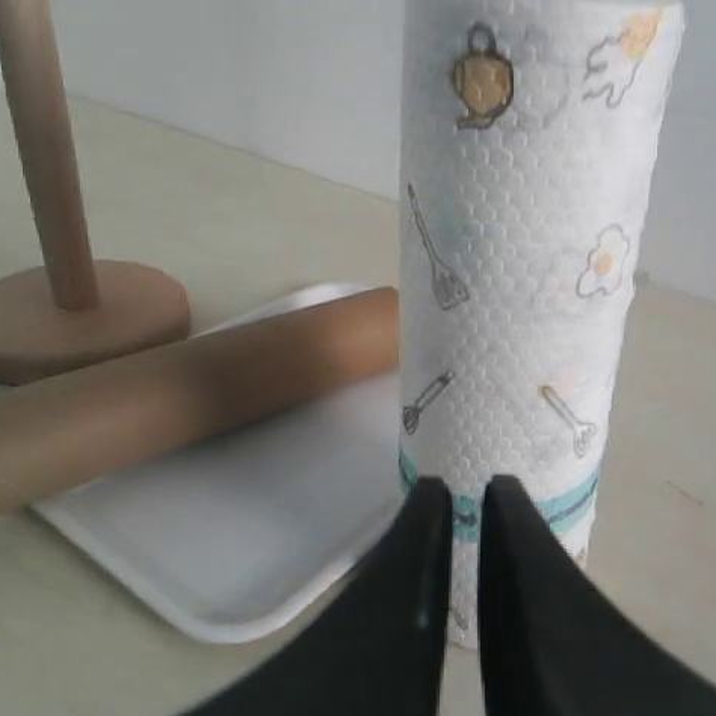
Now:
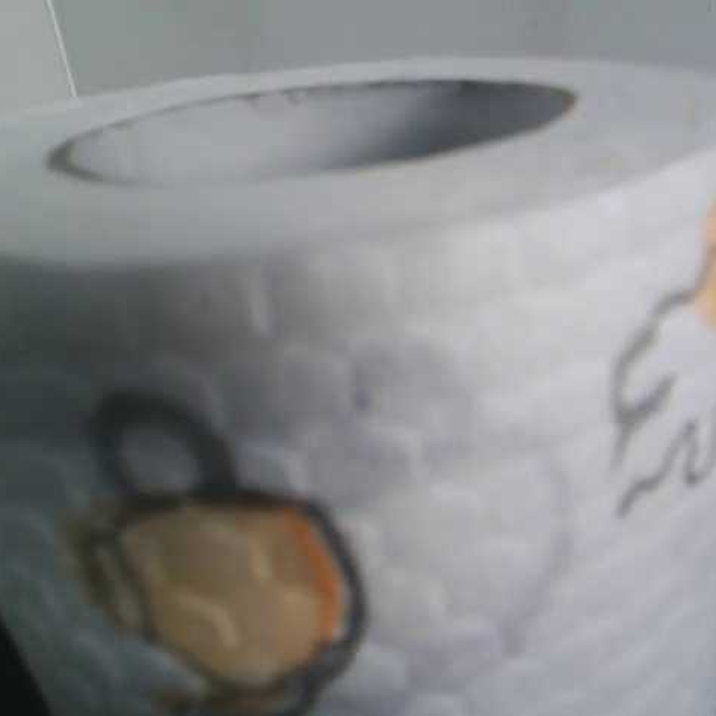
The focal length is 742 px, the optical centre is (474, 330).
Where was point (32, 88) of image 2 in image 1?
out of view
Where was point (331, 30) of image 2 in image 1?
out of view
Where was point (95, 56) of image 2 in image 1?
out of view
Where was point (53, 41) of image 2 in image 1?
out of view
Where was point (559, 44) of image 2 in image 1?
out of view
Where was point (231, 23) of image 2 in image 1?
out of view
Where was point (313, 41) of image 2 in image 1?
out of view
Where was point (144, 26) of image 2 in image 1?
out of view
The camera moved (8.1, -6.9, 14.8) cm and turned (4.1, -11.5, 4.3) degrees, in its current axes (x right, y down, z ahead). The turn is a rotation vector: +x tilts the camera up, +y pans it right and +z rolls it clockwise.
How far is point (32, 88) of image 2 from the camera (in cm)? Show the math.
Match in image 1: out of view, so can't triangulate
Depth by eye ≈ 82.1 cm
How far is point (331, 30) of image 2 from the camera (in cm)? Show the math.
Match in image 1: out of view, so can't triangulate
Depth by eye ≈ 55.7 cm
